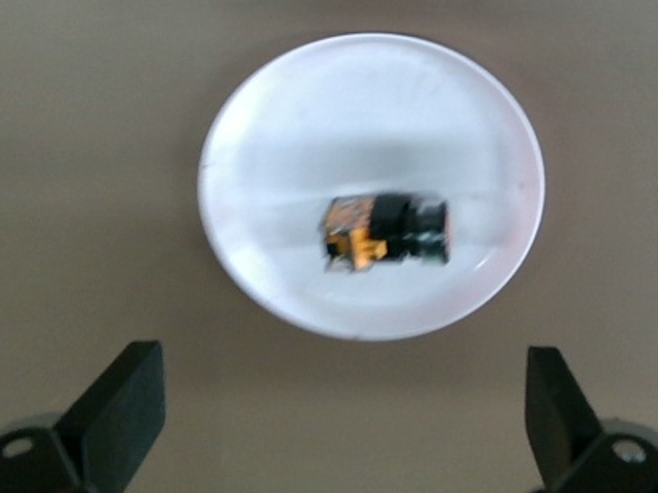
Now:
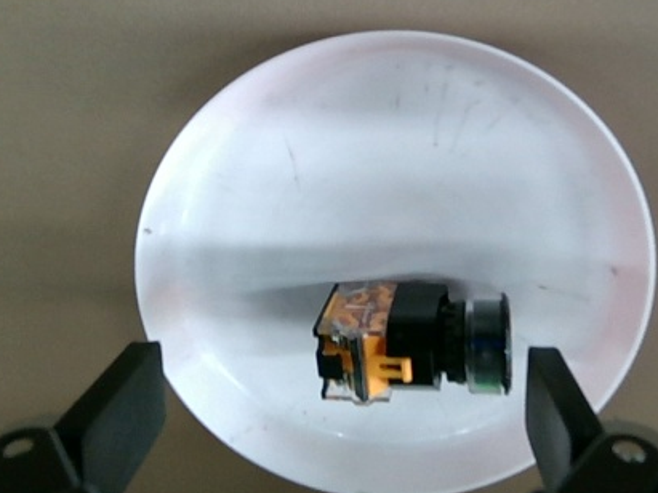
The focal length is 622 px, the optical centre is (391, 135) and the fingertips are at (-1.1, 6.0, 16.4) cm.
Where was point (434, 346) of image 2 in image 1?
[398, 233]
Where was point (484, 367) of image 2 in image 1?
[431, 247]
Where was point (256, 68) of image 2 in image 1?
[277, 58]
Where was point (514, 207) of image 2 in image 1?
[452, 141]
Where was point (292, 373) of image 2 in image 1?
[307, 256]
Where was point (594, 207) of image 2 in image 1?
[505, 143]
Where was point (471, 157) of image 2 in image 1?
[423, 111]
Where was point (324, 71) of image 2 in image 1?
[322, 57]
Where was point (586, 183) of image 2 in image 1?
[502, 128]
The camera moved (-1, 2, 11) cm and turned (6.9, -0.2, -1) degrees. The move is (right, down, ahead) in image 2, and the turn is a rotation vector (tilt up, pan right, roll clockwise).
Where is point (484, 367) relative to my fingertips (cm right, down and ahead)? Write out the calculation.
Same point in image 1: (431, 247)
Lens distortion: small
With the camera's turn undone = (431, 247) rotated by (-6.9, 0.2, 1) degrees = (432, 327)
Disparity in x = 432 − 484 = -52 px
Pixels from centre = 432 − 391 = 41 px
Depth = (focal length × move right − pixels from centre × move ahead) / disparity = (622 × (-1) − 41 × 11) / (-52) = (-622 − 451) / (-52) = -1073 / (-52) = 20.6 cm
Right of the camera = (x − centre x) × depth / focal length = (484 − 391) × 20.6 / 622 = 3.1 cm
Down from the camera = (y − centre y) × depth / focal length = (367 − 135) × 20.6 / 622 = 7.7 cm
Offset = (right, down, depth) − fingertips = (3.1, 7.7, 20.6) − (-1.1, 6.0, 16.4) = (4.2, 1.7, 4.2) cm
If I closed now, would that point be between the fingertips? no
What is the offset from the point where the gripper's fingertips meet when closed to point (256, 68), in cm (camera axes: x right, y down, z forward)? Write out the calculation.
Same point in image 1: (277, 58)
Lens distortion: small
With the camera's turn undone = (277, 58) rotated by (-6.9, 0.2, 1) degrees = (281, 131)
Disparity in y = 131 − 68 = 63 px
Pixels from centre = 131 − 135 = -4 px
Depth = (focal length × move down − pixels from centre × move ahead) / disparity = (622 × 2 − (-4) × 11) / 63 = (1244 − (-44)) / 63 = 1288 / 63 = 20.4 cm
Right of the camera = (x − centre x) × depth / focal length = (256 − 391) × 20.4 / 622 = -4.4 cm
Down from the camera = (y − centre y) × depth / focal length = (68 − 135) × 20.4 / 622 = -2.2 cm
Offset = (right, down, depth) − fingertips = (-4.4, -2.2, 20.4) − (-1.1, 6.0, 16.4) = (-3.3, -8.2, 4.0) cm
If I closed now, would that point be between the fingertips? no
